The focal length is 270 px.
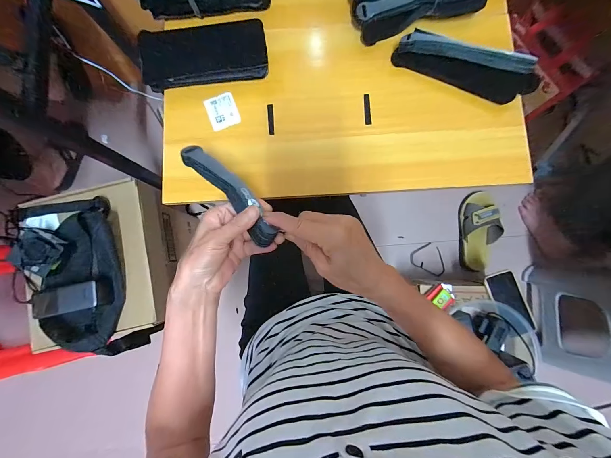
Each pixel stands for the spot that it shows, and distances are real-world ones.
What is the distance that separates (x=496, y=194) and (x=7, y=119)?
1.587 metres

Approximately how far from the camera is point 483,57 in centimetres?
40.5

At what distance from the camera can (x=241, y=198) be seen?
29.0 cm

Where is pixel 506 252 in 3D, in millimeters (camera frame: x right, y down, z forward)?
(720, 86, 954)

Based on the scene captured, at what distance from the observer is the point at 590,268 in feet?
2.315

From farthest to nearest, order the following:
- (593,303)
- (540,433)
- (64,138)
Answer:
1. (64,138)
2. (593,303)
3. (540,433)

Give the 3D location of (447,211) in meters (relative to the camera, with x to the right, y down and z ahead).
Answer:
(0.431, -0.053, 0.809)

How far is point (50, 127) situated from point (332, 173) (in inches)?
40.11

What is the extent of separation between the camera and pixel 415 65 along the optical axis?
0.440 metres

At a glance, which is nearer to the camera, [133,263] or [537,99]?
[133,263]

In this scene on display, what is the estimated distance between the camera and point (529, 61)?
15.00 inches

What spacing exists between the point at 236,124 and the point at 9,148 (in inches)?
32.97

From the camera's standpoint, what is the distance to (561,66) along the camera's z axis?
662 mm

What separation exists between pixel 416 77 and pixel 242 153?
0.315 metres

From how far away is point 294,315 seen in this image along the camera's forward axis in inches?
17.30

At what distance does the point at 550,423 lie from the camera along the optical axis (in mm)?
222

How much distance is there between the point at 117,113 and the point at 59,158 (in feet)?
0.822

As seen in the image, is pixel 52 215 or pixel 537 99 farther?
pixel 537 99

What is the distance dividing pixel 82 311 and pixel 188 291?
42.4cm

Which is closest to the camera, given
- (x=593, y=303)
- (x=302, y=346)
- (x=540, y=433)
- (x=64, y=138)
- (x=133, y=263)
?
(x=540, y=433)

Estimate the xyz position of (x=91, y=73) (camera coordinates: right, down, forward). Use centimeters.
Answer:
(-67.7, -49.3, 84.1)

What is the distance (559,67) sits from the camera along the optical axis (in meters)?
0.665

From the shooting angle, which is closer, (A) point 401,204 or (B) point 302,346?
(B) point 302,346
